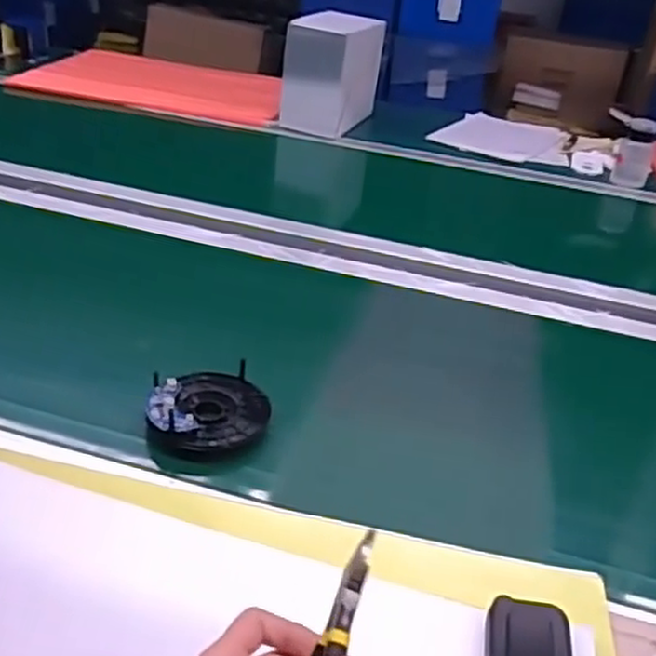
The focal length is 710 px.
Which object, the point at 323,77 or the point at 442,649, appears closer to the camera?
the point at 442,649

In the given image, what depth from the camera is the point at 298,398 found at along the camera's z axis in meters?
0.71

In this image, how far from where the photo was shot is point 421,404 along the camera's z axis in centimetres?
75.1

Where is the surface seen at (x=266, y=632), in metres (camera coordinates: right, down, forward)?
(-0.031, 0.153, 0.360)

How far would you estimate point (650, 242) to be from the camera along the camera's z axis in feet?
5.42

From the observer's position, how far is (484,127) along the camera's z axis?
151.2 centimetres

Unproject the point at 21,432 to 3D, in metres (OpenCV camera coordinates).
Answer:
(-0.253, 0.086, 0.586)

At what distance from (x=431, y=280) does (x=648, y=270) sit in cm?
105.3

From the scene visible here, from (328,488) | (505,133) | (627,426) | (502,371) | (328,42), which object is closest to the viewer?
(328,488)

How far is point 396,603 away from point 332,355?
32.1 cm

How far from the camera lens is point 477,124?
1.54 m

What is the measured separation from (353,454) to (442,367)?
0.14 metres

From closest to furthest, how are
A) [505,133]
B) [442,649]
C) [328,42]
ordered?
[442,649], [328,42], [505,133]

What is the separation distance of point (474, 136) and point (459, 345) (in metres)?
0.78

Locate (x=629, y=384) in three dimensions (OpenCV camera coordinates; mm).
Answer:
(375, 70, 886)

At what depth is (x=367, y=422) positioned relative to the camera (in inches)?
28.55

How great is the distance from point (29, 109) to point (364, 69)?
732 millimetres

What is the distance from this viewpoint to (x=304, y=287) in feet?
2.70

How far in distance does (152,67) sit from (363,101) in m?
0.59

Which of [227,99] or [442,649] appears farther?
[227,99]

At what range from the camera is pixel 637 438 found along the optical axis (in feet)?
2.97

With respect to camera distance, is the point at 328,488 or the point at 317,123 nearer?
the point at 328,488

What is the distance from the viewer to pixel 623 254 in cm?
169.8
